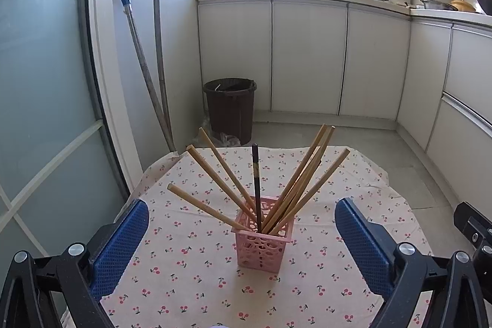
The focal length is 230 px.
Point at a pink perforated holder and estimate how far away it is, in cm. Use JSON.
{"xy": [258, 251], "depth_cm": 29.4}
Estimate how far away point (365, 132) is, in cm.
127.2
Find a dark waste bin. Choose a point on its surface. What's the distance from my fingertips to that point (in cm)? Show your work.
Where the fingertips would meet: pixel (242, 197), depth ≈ 13.1 cm
Dark waste bin: pixel (229, 96), depth ≈ 102.3 cm
Ahead = object depth − fingertip depth = 102.3 − 13.1 = 89.2 cm
Right of the fingertips ≈ -6.1 cm
Down from the fingertips ≈ -21.8 cm
Total distance = √(ahead² + right² + down²) = √(89.2² + (-6.1)² + (-21.8)²) = 92.0 cm
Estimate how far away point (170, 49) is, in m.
0.90
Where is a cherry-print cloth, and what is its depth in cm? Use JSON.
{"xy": [299, 319], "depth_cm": 24.1}
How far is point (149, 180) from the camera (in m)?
0.54
